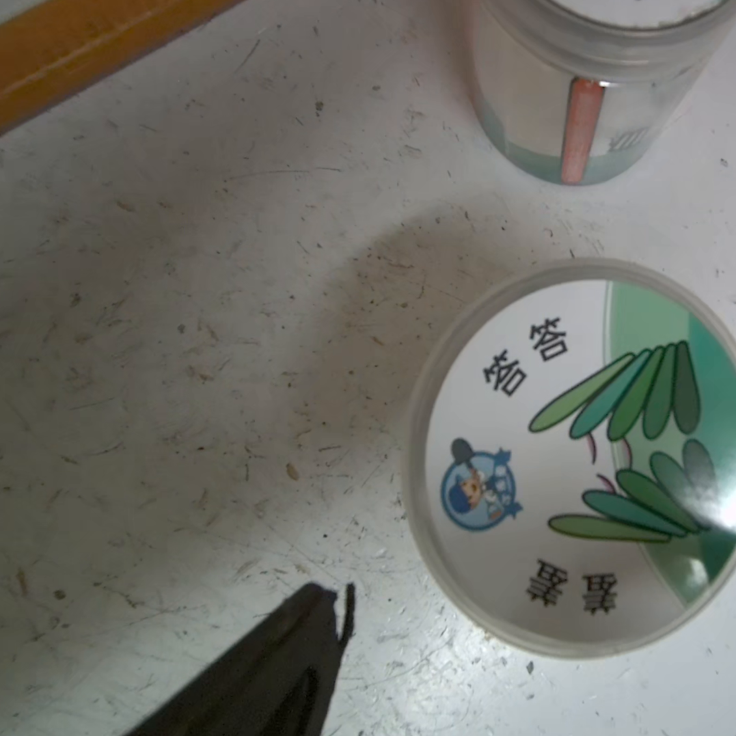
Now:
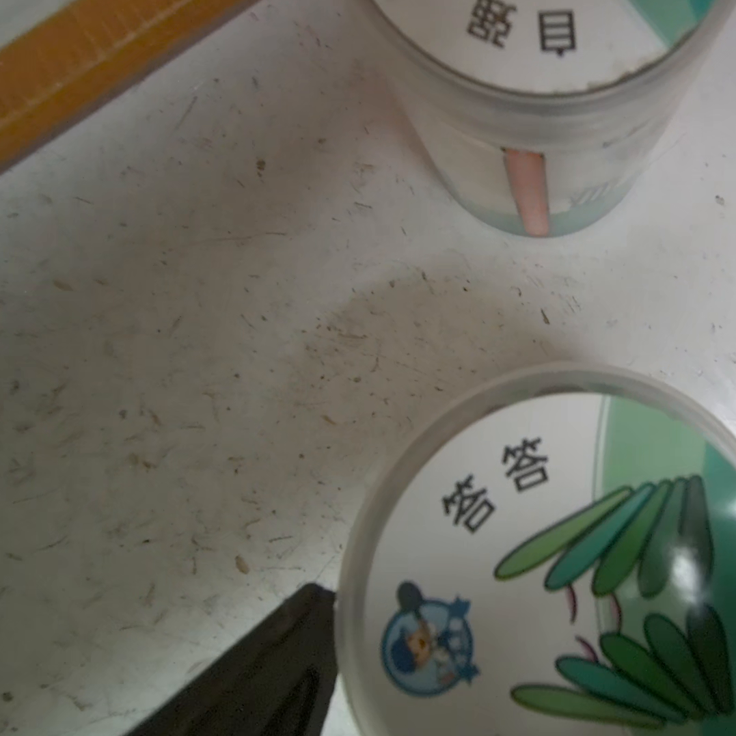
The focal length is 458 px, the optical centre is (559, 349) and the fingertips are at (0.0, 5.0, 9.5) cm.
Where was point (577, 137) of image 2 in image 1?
[640, 69]
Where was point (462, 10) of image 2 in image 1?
out of view
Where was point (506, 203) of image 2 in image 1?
[554, 143]
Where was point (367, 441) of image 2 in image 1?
[412, 361]
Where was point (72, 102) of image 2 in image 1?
[151, 34]
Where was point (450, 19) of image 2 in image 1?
out of view
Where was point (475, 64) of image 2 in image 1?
[571, 0]
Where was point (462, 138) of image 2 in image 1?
[539, 68]
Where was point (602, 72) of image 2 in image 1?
[670, 14]
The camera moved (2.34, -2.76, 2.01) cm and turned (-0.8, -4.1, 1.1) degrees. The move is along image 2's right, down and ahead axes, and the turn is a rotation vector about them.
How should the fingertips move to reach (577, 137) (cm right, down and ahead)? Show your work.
Same point in image 1: (640, 69)
Lens distortion: small
Without the rotation = (640, 69) rotated by (0.8, 4.1, -1.1) degrees = (670, 54)
Shift in x = 670 - 577 = 93 px
Pixels from centre = 670 - 559 = 111 px
Depth = (focal length * move right - pixels from centre * move ahead) / shift = (458 * 2.34 - 111 * 2.01) / 93 = (1071.72 - 223.11) / 93 = 848.61 / 93 = 9.1 cm
Right of the camera ≈ 0.3 cm
Down from the camera ≈ -4.0 cm
Offset = (right, down, depth) - fingertips = (0.3, -4.0, 9.1) - (0.0, 5.0, 9.5) = (0.3, -9.0, -0.4) cm
Is that point where the fingertips would close? no
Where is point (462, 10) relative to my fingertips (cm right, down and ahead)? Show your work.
Same point in image 1: out of view, so can't triangulate
Depth ≈ 8.0 cm
Right of the camera ≈ -1.7 cm
Down from the camera ≈ -5.6 cm
Offset = (right, down, depth) - fingertips = (-1.7, -5.6, 8.0) - (0.0, 5.0, 9.5) = (-1.7, -10.6, -1.5) cm
Is that point where the fingertips would close? no
